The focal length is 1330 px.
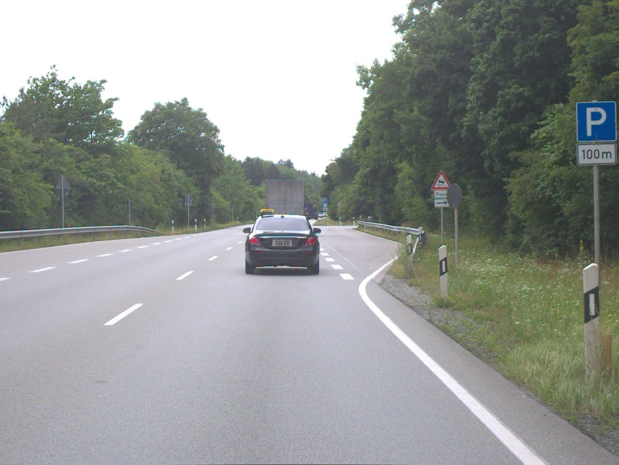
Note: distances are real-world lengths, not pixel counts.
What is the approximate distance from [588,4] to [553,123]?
5800 mm

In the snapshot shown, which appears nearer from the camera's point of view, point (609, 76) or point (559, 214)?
point (609, 76)

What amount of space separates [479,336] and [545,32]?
101 feet

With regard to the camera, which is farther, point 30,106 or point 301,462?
point 30,106

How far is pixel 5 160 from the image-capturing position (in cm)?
6096

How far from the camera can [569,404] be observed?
10098mm

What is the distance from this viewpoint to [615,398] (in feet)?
32.7

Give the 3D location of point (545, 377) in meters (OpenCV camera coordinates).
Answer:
(2.03, 1.24, 11.48)

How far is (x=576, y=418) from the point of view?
984cm

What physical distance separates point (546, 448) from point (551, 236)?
33200 mm

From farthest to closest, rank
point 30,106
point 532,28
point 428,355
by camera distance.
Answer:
1. point 30,106
2. point 532,28
3. point 428,355

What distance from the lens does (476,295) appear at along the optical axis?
2240cm

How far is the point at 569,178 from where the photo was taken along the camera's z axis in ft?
118

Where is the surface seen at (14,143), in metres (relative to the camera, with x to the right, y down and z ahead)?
(-12.87, -3.87, 57.59)

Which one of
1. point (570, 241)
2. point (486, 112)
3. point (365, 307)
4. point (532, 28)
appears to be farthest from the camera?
point (486, 112)

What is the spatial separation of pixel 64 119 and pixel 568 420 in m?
67.9

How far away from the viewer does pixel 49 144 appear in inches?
2807

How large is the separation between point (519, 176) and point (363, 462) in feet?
145

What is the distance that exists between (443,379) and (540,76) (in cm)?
3481

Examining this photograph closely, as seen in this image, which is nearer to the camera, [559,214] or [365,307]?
[365,307]

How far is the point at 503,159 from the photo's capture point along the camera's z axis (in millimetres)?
49928

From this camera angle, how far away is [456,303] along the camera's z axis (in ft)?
70.9

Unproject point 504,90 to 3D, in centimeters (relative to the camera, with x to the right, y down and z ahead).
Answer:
(702, -509, 4786)
